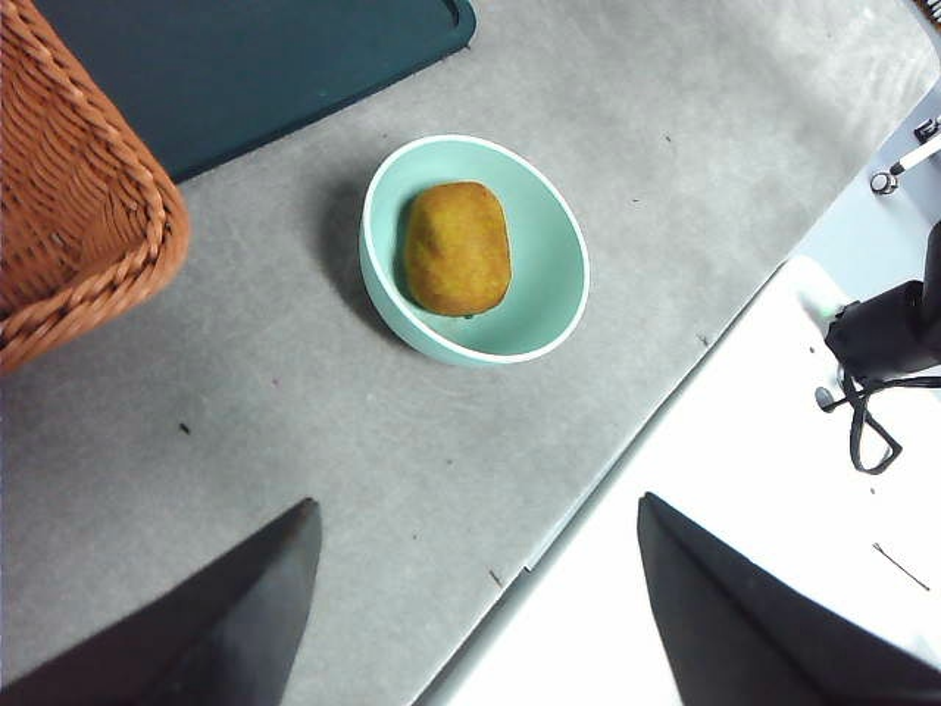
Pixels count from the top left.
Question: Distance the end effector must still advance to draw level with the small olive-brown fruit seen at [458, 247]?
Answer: 21.7cm from the fingertips.

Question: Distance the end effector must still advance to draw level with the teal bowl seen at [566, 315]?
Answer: 21.8cm from the fingertips.

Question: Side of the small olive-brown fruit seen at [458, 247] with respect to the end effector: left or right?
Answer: Left, no doubt.

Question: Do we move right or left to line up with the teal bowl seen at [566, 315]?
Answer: The answer is right.

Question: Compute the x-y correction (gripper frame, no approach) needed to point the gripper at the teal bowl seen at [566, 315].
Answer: It's 4.2cm to the right and 2.9cm down in the gripper's frame.

